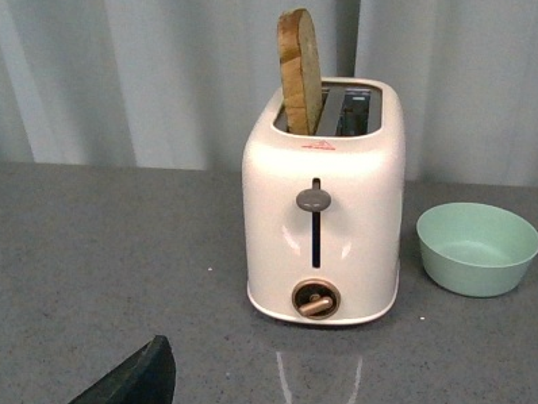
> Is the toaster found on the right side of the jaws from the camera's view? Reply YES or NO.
NO.
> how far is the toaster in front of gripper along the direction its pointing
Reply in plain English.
26.6 cm along the approach axis.
